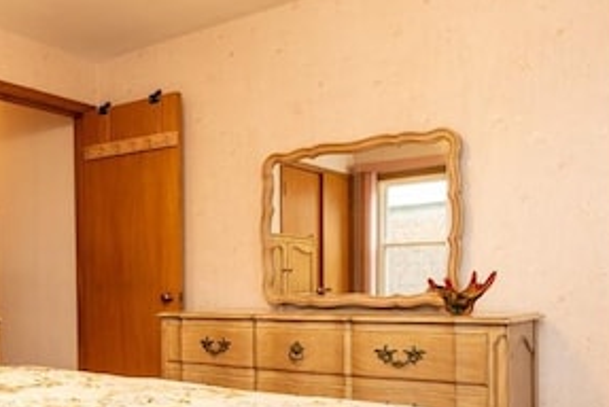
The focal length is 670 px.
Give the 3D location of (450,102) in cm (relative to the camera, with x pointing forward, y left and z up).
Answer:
(303, -62, 43)

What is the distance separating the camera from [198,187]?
372 centimetres

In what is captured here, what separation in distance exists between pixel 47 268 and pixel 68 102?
1.11 m

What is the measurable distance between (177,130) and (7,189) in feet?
5.37

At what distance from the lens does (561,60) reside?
9.17 ft

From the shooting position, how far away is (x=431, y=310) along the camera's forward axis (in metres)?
2.91

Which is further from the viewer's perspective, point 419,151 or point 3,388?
point 419,151

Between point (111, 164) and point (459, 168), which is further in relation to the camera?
point (111, 164)

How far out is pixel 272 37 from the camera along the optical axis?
3529mm

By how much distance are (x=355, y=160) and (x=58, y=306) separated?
2.25 meters

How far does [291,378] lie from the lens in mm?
2857

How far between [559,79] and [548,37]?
180 millimetres

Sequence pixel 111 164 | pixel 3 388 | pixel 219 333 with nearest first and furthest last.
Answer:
1. pixel 3 388
2. pixel 219 333
3. pixel 111 164

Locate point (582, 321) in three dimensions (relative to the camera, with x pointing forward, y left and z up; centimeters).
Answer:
(266, -106, -46)

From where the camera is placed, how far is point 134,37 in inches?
150

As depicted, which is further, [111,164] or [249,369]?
[111,164]

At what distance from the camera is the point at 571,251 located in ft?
8.90

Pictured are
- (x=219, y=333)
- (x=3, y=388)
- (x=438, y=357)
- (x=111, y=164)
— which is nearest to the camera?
(x=3, y=388)

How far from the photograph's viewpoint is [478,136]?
2957 mm

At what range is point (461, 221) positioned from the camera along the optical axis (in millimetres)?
2955

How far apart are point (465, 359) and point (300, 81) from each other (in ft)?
5.36

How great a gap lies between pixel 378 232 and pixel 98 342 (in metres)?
1.93

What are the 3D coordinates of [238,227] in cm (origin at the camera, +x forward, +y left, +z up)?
(357, 36, -14)
